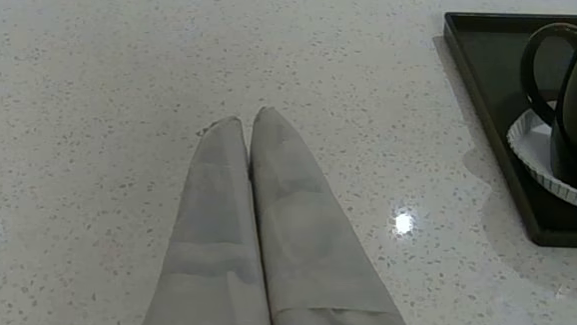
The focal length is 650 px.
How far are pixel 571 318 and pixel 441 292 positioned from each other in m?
0.07

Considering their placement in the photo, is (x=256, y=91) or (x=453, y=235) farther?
(x=256, y=91)

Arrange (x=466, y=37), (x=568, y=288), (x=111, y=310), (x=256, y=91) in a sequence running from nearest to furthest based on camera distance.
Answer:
(x=111, y=310) < (x=568, y=288) < (x=256, y=91) < (x=466, y=37)

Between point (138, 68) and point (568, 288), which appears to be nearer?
point (568, 288)

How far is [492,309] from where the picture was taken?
0.36 metres

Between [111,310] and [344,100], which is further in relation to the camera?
[344,100]

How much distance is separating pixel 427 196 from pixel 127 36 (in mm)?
270

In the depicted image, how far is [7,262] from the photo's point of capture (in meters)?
0.34

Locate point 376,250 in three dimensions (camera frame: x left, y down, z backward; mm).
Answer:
(-48, 50, -381)

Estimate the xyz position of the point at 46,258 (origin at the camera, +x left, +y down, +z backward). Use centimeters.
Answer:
(13.6, 5.4, -34.5)

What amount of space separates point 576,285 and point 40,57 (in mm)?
396

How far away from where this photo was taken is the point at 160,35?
52.4 centimetres

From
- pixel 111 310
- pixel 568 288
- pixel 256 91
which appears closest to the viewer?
pixel 111 310

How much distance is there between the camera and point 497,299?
1.199 ft

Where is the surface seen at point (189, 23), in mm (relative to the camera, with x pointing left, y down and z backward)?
(86, -118, -544)

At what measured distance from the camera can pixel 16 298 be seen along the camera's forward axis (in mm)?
323

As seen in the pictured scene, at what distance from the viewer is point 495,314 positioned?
0.36 meters

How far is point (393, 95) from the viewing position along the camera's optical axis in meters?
0.49

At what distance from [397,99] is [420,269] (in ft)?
0.52

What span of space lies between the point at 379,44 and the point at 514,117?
0.13 meters

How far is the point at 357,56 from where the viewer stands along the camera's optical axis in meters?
0.53

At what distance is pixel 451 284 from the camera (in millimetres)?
370

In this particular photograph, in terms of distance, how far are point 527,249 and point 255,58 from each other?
240mm
